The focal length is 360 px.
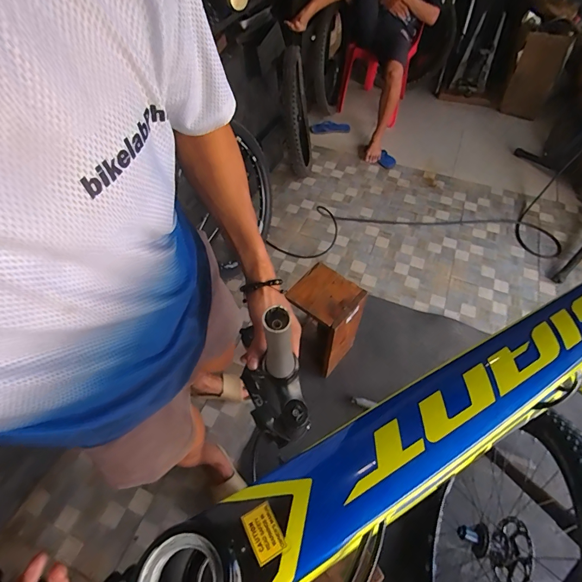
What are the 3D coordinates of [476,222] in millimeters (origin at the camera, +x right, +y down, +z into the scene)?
(1091, -400, 2103)

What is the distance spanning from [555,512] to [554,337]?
0.80 metres

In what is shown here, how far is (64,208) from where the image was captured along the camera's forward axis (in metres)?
0.22

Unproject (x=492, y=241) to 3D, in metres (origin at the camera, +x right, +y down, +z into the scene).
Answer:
(1.120, -0.276, 1.991)

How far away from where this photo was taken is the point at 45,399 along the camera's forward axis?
28.8 centimetres

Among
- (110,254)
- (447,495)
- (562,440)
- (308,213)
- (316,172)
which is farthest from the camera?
(316,172)

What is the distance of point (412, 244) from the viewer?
6.476 feet

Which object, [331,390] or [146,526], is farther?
[331,390]

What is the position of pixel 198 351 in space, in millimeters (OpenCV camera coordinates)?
(-143, 93, 552)

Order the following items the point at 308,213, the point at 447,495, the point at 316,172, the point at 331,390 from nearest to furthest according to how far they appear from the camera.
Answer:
1. the point at 447,495
2. the point at 331,390
3. the point at 308,213
4. the point at 316,172

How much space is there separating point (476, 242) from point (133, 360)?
201.6 cm

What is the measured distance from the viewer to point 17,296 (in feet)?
0.73

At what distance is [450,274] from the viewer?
1.83 m

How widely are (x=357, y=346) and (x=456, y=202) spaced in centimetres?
119.9

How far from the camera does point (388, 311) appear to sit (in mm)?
1702

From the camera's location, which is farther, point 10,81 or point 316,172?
point 316,172

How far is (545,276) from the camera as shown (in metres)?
1.83

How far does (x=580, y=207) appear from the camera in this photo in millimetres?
2167

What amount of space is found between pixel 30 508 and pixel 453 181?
8.642ft

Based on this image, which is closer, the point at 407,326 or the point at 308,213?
the point at 407,326

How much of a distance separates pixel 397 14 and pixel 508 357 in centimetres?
253.3

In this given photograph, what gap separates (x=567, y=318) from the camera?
25.2cm

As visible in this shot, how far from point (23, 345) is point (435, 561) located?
4.098ft
